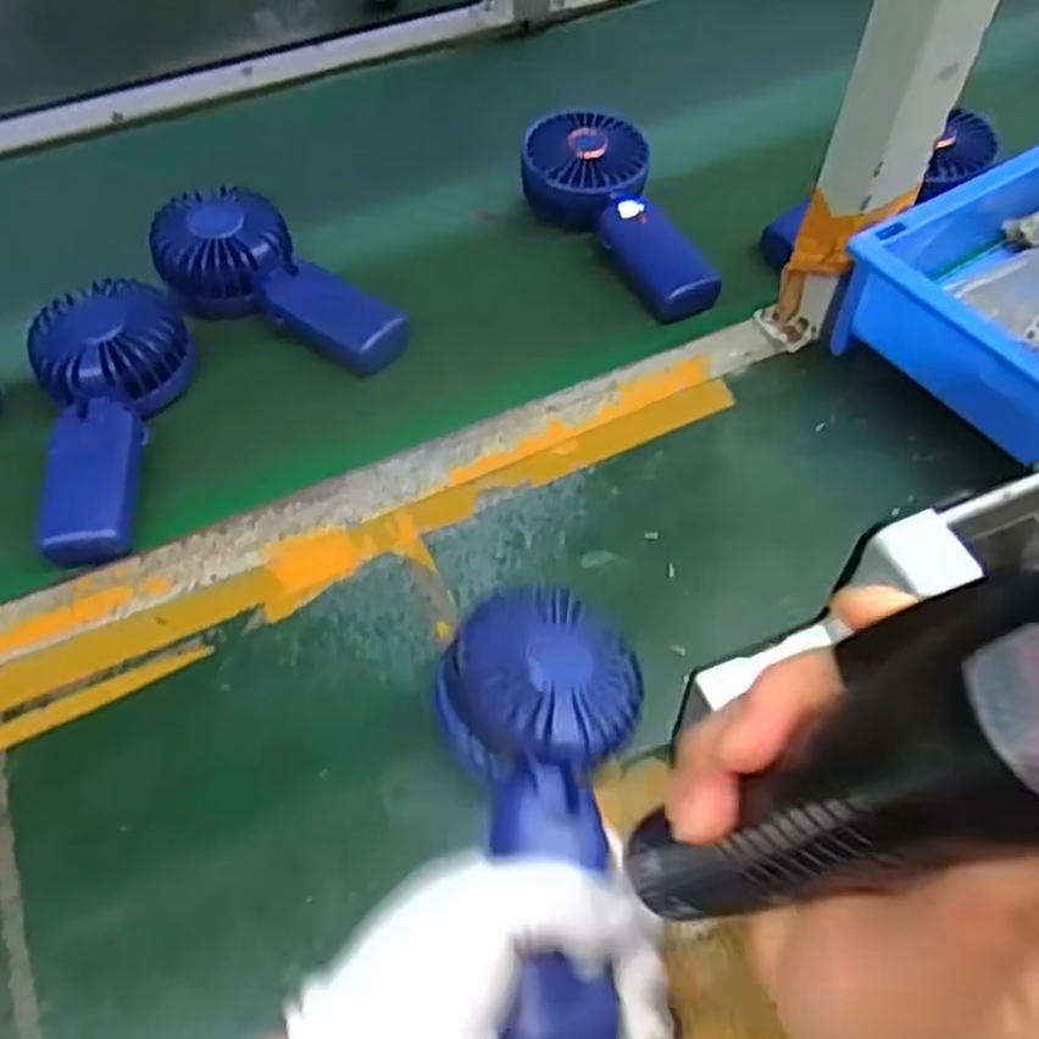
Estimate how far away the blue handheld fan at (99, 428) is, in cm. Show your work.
Edge pixels: (107, 278), (122, 556)
Real span ≈ 15.7 cm
Apparent span = √((122 - 107)² + (556 - 278)²) = 278 px
Focal length ≈ 870 px
Depth = focal length × real span / apparent span = 870 × 15.7 / 278 = 49.1 cm
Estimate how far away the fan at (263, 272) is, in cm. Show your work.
Edge pixels: (168, 201), (371, 375)
Real span ≈ 16.9 cm
Apparent span = √((371 - 168)² + (375 - 201)²) = 267 px
Depth = focal length × real span / apparent span = 870 × 16.9 / 267 = 55.1 cm
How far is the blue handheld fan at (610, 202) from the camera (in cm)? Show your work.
Edge pixels: (556, 112), (671, 323)
Real span ≈ 15.9 cm
Apparent span = √((671 - 556)² + (323 - 112)²) = 240 px
Depth = focal length × real span / apparent span = 870 × 15.9 / 240 = 57.6 cm
